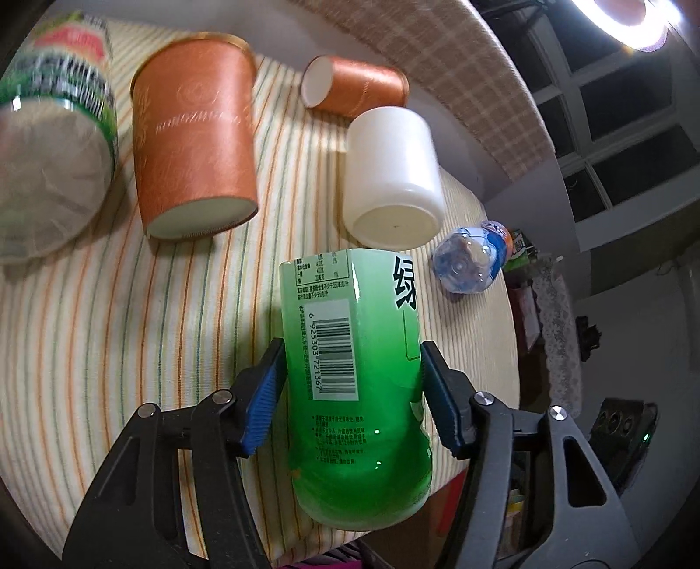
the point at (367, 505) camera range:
0.07 m
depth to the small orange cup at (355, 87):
0.19 m
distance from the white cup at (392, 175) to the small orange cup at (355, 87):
0.11 m
